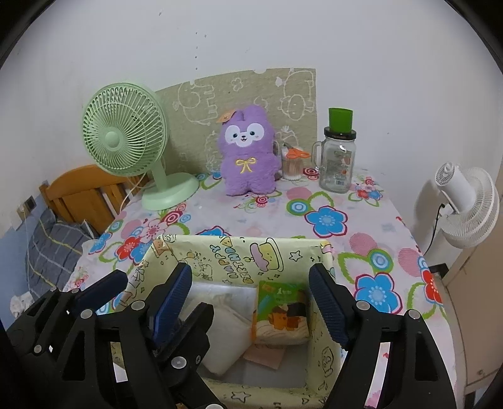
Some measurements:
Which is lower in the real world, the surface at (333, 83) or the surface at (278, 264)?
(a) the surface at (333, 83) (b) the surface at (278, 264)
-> (b) the surface at (278, 264)
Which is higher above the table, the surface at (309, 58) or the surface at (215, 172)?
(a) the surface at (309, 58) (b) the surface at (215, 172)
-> (a) the surface at (309, 58)
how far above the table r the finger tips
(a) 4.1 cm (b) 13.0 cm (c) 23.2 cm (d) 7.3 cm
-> (b) 13.0 cm
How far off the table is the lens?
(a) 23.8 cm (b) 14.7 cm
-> (a) 23.8 cm
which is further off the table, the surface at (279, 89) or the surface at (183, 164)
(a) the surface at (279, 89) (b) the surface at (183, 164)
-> (a) the surface at (279, 89)
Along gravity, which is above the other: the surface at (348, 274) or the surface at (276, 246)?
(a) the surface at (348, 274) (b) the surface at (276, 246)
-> (b) the surface at (276, 246)
